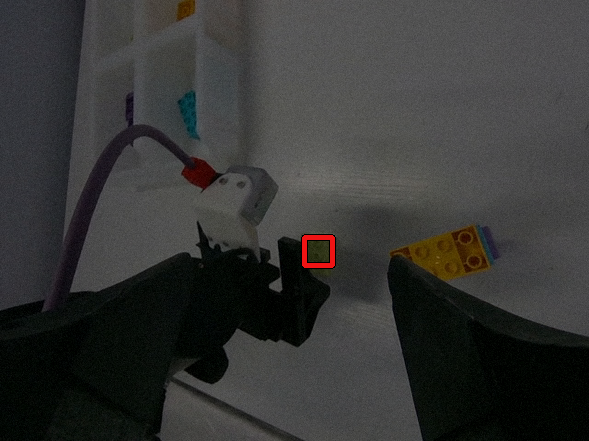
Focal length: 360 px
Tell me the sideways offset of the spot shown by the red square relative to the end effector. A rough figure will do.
Right: 1 inch

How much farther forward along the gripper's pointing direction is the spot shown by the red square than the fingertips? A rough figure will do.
6 inches

